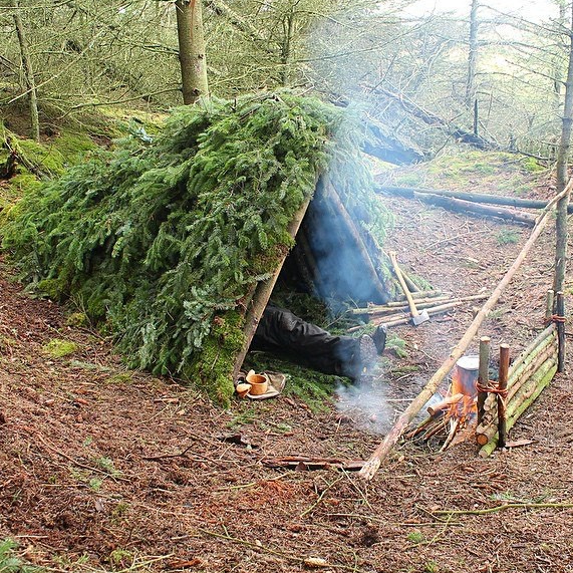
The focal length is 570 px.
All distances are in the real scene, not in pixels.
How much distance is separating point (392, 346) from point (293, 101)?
3209mm

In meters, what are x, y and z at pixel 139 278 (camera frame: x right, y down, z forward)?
(-1.52, -0.08, 5.93)

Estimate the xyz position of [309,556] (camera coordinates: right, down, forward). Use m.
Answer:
(0.11, 1.30, 2.77)

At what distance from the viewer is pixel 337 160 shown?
6423 millimetres

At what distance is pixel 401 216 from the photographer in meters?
12.1

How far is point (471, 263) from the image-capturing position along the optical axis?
396 inches

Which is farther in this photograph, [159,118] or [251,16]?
[159,118]

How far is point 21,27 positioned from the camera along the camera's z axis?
856 centimetres

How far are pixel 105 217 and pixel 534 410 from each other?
5.02m

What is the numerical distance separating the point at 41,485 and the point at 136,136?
17.0 ft

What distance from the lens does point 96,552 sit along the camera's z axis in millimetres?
2515

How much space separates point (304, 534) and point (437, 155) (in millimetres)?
14349

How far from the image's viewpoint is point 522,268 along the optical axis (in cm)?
975

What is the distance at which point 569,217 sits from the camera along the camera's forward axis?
10891 mm

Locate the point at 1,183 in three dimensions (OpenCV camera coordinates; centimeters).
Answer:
(-430, -156, 860)

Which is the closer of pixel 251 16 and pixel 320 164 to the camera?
pixel 320 164

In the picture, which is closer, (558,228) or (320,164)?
(320,164)

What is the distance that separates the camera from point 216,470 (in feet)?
12.7

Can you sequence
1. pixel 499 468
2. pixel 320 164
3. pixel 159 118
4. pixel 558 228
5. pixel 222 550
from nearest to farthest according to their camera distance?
pixel 222 550, pixel 499 468, pixel 320 164, pixel 558 228, pixel 159 118

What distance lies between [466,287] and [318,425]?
16.3ft

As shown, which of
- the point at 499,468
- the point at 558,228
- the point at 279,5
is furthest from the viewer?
the point at 279,5

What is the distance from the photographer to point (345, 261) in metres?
7.70

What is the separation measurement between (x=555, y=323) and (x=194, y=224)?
4329mm
